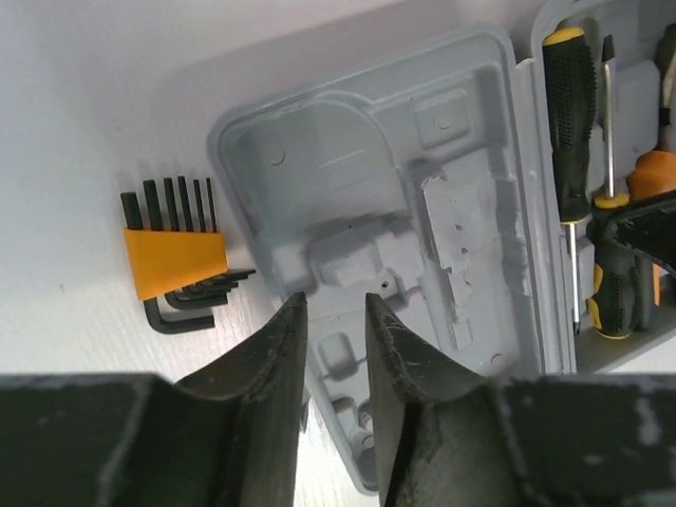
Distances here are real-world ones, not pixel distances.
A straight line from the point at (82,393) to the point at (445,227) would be 17.1 cm long.
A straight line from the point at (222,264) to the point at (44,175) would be 6.9 cm long.
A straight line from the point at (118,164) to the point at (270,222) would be 6.0 cm long.
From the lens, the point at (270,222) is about 17.2 cm away.
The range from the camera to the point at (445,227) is 18.9 cm.
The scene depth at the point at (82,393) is 3.4 cm.
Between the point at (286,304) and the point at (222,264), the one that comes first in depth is the point at (286,304).
